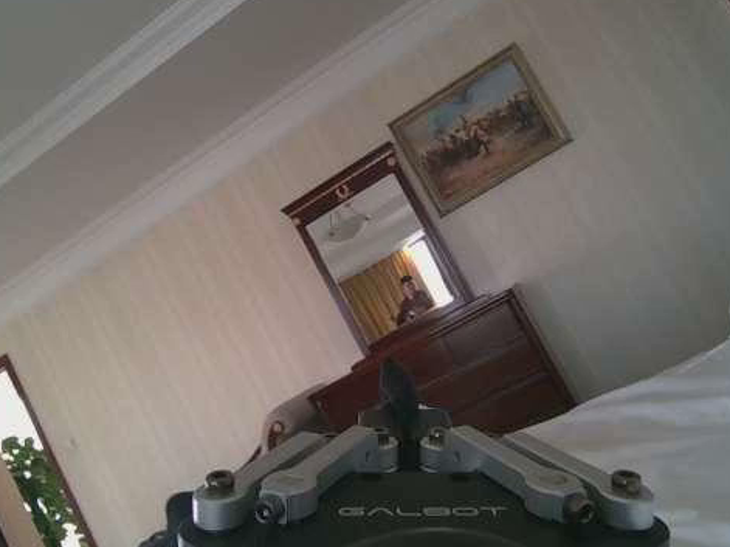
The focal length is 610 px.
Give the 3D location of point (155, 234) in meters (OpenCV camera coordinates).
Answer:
(-1.331, -0.246, 3.885)

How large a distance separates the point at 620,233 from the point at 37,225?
10.632 feet

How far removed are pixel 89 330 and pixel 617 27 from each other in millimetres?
3664

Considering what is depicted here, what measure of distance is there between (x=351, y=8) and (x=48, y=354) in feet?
9.88

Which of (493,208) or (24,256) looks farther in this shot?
(24,256)

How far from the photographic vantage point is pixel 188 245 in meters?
3.82

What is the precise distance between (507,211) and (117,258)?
8.186ft

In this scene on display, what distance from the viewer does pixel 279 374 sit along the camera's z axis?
12.022 feet

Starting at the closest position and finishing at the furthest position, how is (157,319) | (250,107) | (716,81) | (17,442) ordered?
(716,81), (250,107), (157,319), (17,442)

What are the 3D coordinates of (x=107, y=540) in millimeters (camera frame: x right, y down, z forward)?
(-1718, 1785, 4031)

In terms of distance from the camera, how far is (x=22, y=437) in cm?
437.9

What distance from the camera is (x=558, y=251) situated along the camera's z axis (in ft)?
10.52

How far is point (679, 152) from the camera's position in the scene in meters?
3.03

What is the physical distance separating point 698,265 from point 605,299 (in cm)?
47.4

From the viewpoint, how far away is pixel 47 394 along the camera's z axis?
4147mm

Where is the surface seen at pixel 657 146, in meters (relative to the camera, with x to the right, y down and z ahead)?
(1.488, -0.646, 3.058)

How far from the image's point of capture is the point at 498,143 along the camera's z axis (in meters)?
3.27

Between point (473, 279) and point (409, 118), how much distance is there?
3.175ft

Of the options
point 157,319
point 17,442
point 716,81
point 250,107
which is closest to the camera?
point 716,81

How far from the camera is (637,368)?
10.155 feet

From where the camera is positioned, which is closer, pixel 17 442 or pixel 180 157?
pixel 180 157

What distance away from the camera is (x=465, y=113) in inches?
130.59
